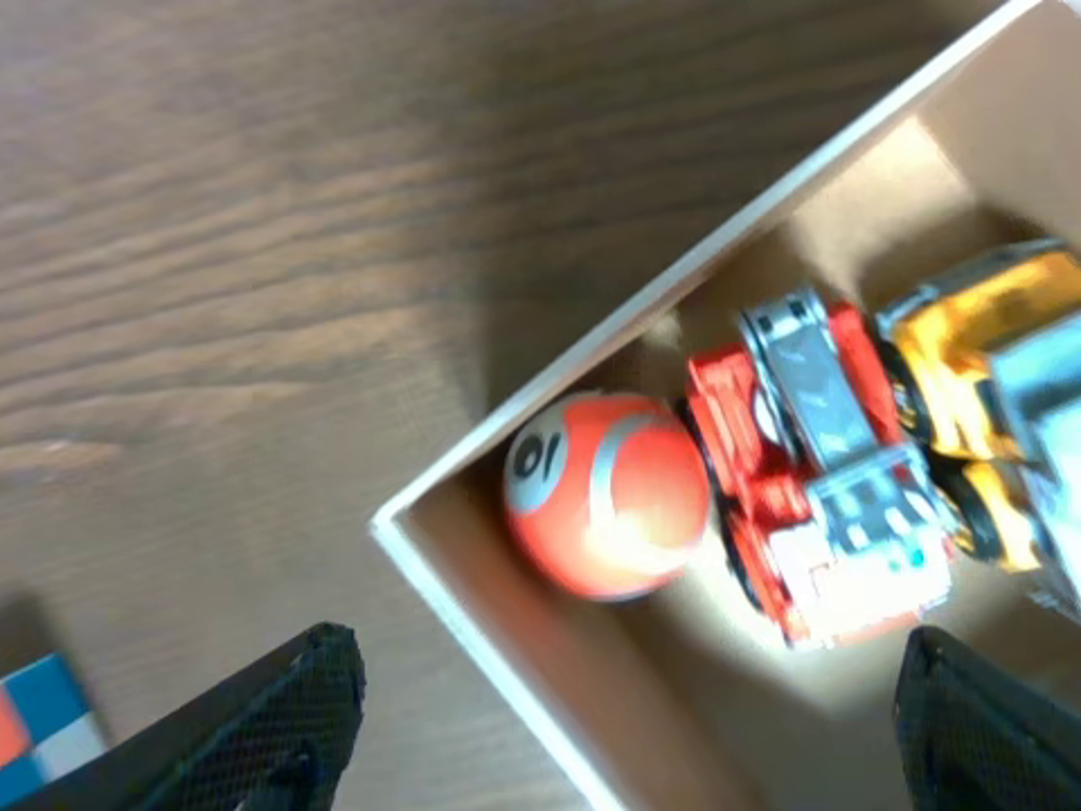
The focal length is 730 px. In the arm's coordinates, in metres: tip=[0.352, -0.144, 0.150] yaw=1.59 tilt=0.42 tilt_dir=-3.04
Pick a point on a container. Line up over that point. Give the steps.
Container: at (699, 688)
Going straight down, the gripper lands at: (626, 531)
Offset right in the image: about 0.025 m
Offset up in the image: about -0.072 m
Image right, in the arm's axes = (cos(yaw), sin(yaw)) = (cos(1.59), sin(1.59)) = (-0.019, 1.000)
Image up, in the arm's axes = (-sin(yaw), cos(yaw)) = (-1.000, -0.019)
Move = offset right * image right + offset up * image up = 0.025 * (-0.019, 1.000) + (-0.072) * (-1.000, -0.019) = (0.072, 0.026) m
Target = tip + move = (0.352, -0.144) + (0.072, 0.026) = (0.424, -0.118) m
Length of the move = sqrt(0.072^2 + 0.026^2) = 0.077 m
Lined up to begin with (within 0.02 m)? 0.077 >= 0.02, so no
